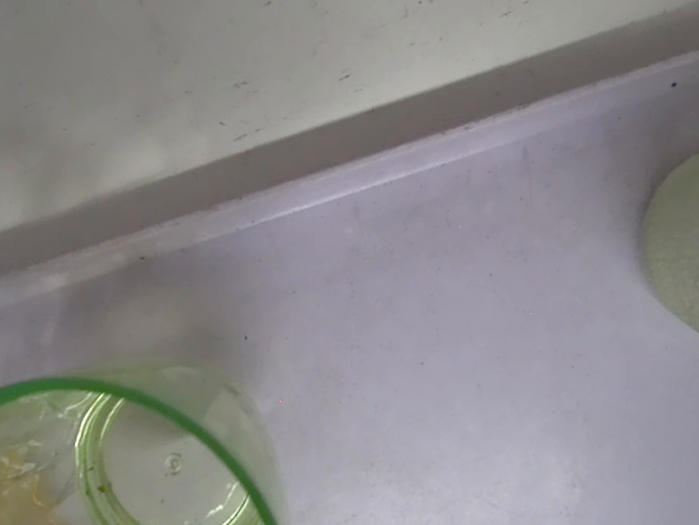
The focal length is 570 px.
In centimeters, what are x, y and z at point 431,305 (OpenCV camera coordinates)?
(2.5, 1.3, 19.1)

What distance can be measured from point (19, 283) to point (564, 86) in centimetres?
18.4

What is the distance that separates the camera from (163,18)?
17.5 cm

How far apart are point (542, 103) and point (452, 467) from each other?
0.369ft

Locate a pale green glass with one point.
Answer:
(180, 475)

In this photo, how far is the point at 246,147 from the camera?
0.182 m

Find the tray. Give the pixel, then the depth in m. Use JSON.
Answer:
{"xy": [534, 475], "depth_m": 0.202}

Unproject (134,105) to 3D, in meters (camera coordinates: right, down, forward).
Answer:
(-0.070, -0.047, 0.177)

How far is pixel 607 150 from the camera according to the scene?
190 mm

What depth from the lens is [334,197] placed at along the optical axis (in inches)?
7.21

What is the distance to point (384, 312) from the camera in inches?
7.48

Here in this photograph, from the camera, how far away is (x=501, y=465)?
7.89 inches

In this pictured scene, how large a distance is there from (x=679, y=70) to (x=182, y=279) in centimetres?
16.6

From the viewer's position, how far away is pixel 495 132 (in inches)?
6.95

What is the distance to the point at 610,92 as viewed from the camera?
0.186 metres

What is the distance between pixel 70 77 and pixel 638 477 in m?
0.224

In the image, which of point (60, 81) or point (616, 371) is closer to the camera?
point (60, 81)

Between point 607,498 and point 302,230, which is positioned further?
point 607,498
